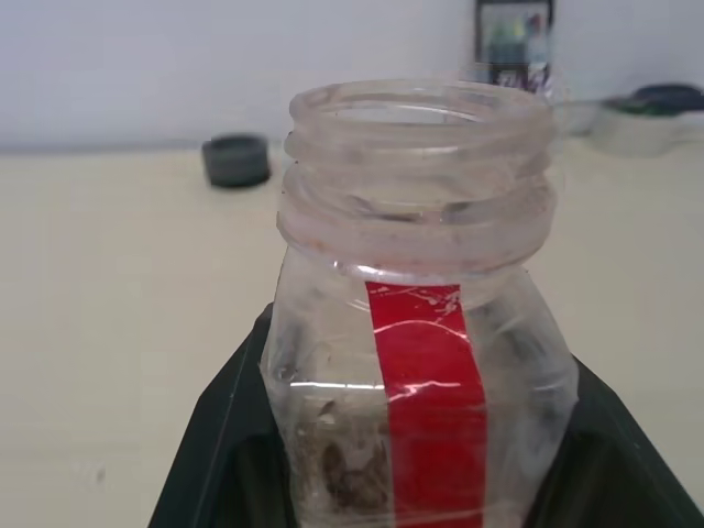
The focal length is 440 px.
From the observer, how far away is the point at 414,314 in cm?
6.7

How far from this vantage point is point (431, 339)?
6.5 cm

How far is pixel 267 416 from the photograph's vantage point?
0.062m

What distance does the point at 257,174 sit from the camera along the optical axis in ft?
1.343

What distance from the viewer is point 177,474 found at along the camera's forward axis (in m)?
0.056

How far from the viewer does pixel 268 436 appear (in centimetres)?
6.1

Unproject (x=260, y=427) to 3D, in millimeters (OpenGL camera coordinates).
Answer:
(-13, -23, -61)

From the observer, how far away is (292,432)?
0.062 metres

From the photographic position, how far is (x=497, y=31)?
0.451 m

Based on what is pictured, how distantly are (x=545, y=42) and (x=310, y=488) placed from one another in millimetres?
525

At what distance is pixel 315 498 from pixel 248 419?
0.053 ft

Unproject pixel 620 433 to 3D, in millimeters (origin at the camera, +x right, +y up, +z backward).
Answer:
(40, -25, -64)

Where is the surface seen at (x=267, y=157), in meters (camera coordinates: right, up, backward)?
(-0.081, 0.104, -0.415)

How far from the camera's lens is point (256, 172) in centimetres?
40.8

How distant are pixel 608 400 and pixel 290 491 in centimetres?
5.3
